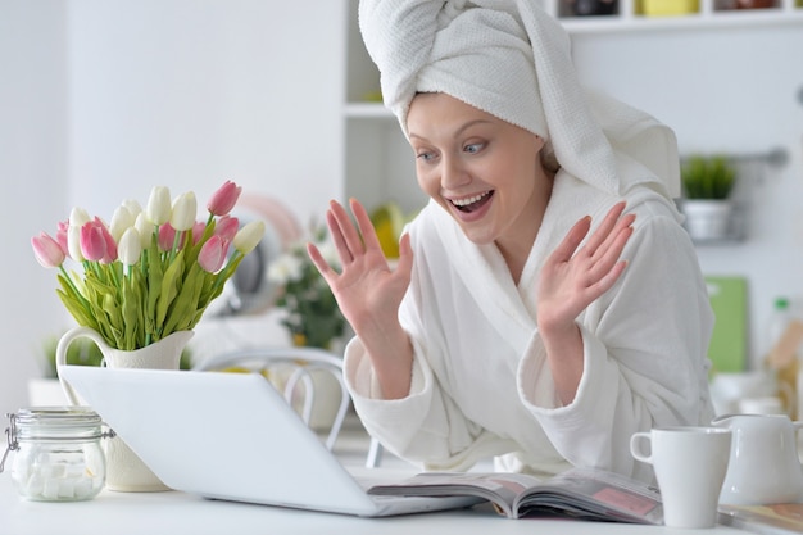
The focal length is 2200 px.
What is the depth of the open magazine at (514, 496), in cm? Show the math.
Edges: (367, 489), (660, 500)
True span ≈ 32.5 cm
Span in the image = √((660 − 367)² + (500 − 489)²) = 293 px
Depth = focal length × true span / span in the image = 2200 × 32.5 / 293 = 244.0 cm
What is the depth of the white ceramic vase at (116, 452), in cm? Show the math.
Edges: (170, 334), (169, 490)
True span ≈ 18.6 cm
Span in the image = √((170 − 169)² + (490 − 334)²) = 156 px
Depth = focal length × true span / span in the image = 2200 × 18.6 / 156 = 262.3 cm
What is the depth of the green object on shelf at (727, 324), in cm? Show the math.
Edges: (726, 275), (729, 372)
True span ≈ 23.3 cm
Span in the image = √((729 − 726)² + (372 − 275)²) = 97 px
Depth = focal length × true span / span in the image = 2200 × 23.3 / 97 = 528.5 cm
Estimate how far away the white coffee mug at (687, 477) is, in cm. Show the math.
Edges: (629, 446), (731, 446)
True span ≈ 10.9 cm
Span in the image = 731 − 629 = 102 px
Depth = focal length × true span / span in the image = 2200 × 10.9 / 102 = 235.1 cm
